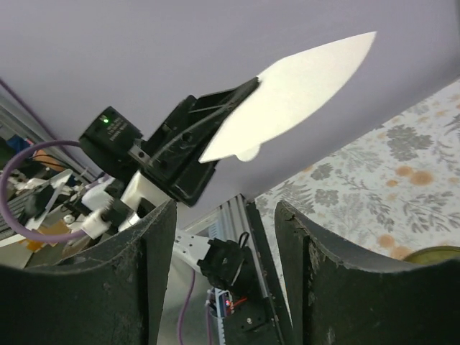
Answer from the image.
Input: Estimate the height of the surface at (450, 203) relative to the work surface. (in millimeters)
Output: 0
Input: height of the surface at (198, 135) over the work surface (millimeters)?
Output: 426
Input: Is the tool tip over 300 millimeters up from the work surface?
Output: yes
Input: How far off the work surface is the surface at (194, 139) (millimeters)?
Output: 425
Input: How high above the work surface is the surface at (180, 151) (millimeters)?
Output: 425
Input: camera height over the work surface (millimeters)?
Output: 518
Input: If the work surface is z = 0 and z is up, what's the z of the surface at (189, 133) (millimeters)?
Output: 431
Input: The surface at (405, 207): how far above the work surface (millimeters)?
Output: 0
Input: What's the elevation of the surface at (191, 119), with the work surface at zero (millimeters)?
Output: 430
